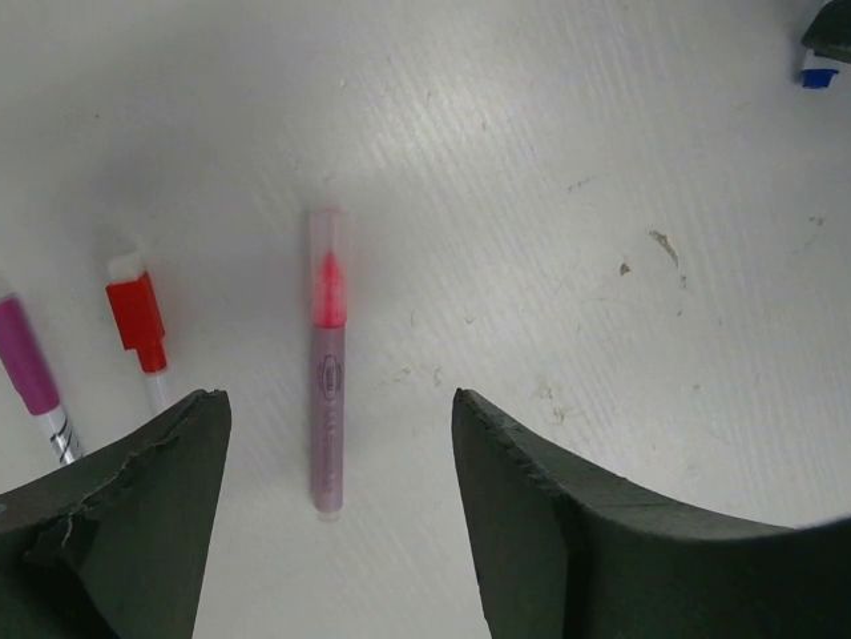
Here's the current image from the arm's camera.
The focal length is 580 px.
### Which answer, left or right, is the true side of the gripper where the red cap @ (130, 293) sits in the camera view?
left

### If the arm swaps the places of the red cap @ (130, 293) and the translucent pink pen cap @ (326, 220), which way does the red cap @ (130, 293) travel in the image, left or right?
right

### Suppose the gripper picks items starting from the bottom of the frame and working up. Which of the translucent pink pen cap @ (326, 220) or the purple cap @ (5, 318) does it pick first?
the purple cap

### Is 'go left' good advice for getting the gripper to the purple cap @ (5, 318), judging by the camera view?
yes

